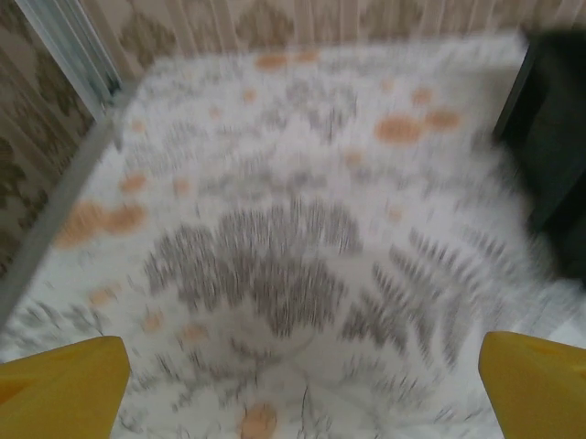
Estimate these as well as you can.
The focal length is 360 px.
Between the black bin at pixel (554, 137) and the spot at pixel (119, 144), the one that comes first in depth is the black bin at pixel (554, 137).
In this image, the depth of the spot at pixel (367, 211) is roughly 26.4 cm.
Taking depth into account, the black bin at pixel (554, 137) and the spot at pixel (86, 150) are 43.7 cm apart.
Comparing the spot at pixel (133, 362) and the spot at pixel (42, 226), the more distant object is the spot at pixel (42, 226).
In terms of distance to the camera, between the spot at pixel (21, 193) and the spot at pixel (493, 237) the larger belongs to the spot at pixel (21, 193).
The spot at pixel (86, 150) has a depth from the camera of 39.9 cm.
The segment joining the spot at pixel (119, 144) and the spot at pixel (133, 362) has a length of 21.7 cm.
